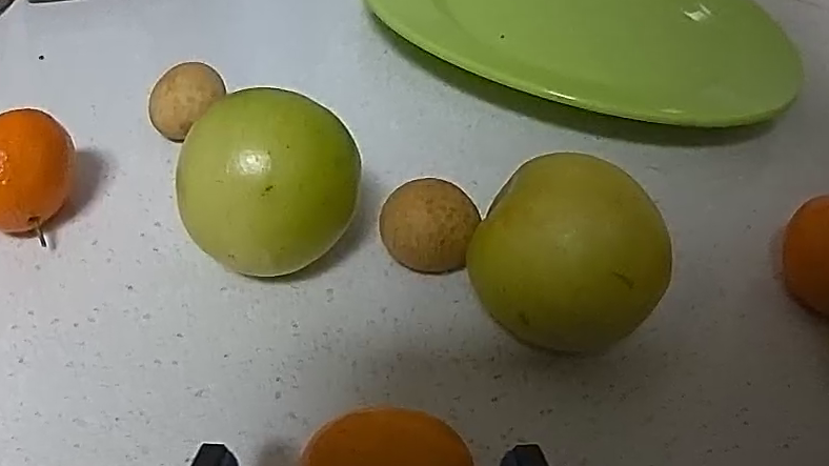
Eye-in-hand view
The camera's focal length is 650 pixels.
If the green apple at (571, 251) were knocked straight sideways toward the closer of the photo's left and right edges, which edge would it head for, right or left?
right
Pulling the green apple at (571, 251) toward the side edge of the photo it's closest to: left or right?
right
